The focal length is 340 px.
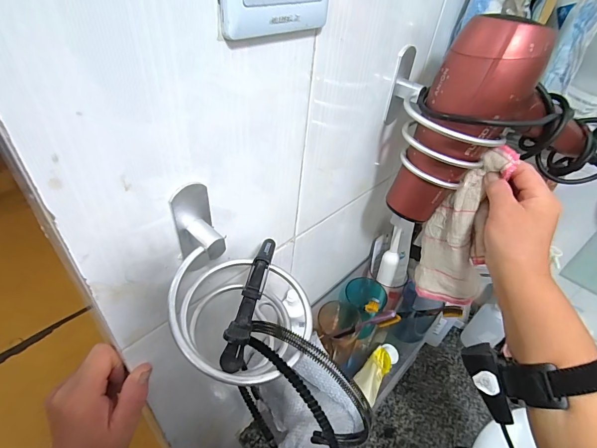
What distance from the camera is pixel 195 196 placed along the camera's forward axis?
242mm

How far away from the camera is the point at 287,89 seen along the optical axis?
26.0cm

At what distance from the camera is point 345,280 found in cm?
57.4

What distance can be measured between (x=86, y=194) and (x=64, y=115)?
44 millimetres

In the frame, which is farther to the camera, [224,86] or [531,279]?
[531,279]

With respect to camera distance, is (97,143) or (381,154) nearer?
(97,143)

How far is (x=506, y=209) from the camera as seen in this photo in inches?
12.94

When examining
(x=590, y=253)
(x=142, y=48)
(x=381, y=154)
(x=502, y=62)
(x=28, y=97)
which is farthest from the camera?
(x=590, y=253)

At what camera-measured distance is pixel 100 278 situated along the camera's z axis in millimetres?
223

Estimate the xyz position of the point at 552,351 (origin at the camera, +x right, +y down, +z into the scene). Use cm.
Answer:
(21.6, 10.8, 28.8)

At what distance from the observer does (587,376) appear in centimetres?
27.9

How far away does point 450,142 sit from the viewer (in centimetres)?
33.9

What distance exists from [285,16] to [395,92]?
199mm

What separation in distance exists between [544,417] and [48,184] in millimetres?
404

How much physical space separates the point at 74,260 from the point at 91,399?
163 millimetres

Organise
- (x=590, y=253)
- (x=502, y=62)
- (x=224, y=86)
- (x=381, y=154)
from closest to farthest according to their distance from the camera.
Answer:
1. (x=224, y=86)
2. (x=502, y=62)
3. (x=381, y=154)
4. (x=590, y=253)

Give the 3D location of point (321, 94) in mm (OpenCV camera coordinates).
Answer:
(19, -110, 290)

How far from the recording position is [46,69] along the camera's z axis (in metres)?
0.146

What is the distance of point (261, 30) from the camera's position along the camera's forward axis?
0.208 m

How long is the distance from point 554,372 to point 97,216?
37.0 centimetres

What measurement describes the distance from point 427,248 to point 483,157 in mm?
136

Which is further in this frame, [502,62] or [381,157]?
[381,157]

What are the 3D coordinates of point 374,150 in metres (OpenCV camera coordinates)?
(0.094, -0.091, 0.420)
